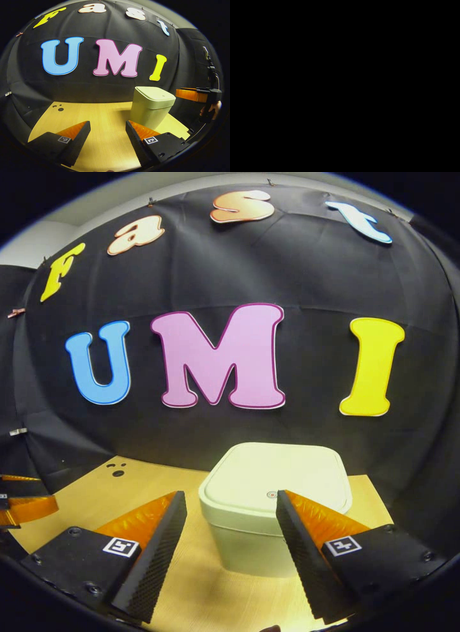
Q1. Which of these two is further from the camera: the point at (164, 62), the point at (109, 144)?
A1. The point at (164, 62)

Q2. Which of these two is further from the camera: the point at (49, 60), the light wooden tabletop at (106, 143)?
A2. The point at (49, 60)

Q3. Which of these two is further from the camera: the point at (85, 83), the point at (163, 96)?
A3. The point at (85, 83)

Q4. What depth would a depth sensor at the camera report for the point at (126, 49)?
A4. 50.0 centimetres

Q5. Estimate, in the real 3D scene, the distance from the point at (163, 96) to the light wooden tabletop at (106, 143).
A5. 39.3 centimetres

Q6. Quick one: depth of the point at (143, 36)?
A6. 48.1 centimetres

